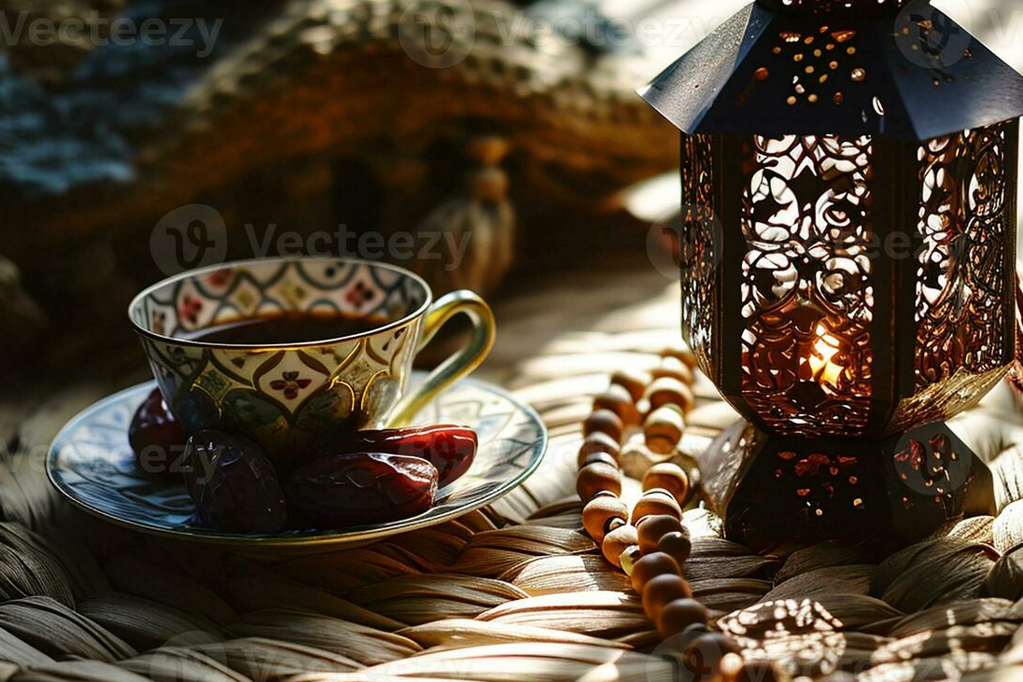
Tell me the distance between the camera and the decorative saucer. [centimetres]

59.5 cm from the camera.

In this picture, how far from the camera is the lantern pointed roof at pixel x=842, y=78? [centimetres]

55.5 cm from the camera.

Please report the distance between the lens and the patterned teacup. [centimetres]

Depth: 59.5 cm.

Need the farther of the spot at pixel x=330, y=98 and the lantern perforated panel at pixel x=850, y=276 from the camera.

Farther: the spot at pixel x=330, y=98

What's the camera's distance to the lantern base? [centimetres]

Its depth is about 59.2 cm.

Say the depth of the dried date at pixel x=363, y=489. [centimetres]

About 57.6 cm from the camera.

